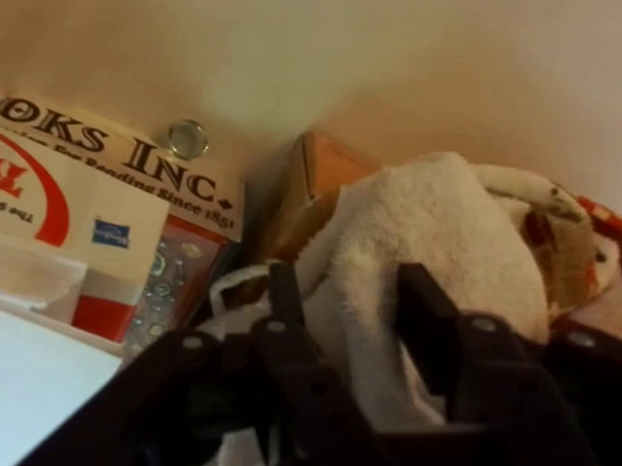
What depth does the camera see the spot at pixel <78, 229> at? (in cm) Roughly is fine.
18 centimeters
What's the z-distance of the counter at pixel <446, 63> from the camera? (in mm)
238 millimeters
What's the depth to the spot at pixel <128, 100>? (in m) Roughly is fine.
0.24 meters
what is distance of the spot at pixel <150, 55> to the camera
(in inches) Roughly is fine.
9 inches
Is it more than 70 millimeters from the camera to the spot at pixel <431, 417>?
Yes
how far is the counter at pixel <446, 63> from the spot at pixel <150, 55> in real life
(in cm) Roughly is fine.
12 centimeters
